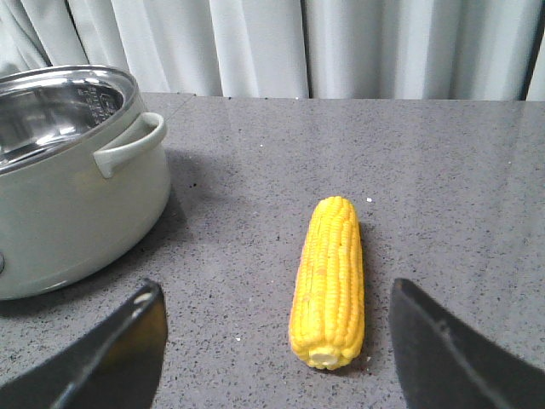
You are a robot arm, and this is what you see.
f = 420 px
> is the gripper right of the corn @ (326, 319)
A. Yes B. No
B.
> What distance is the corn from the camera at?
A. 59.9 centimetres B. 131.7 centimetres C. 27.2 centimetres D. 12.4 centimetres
C.
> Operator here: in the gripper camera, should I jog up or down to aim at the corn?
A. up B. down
B.
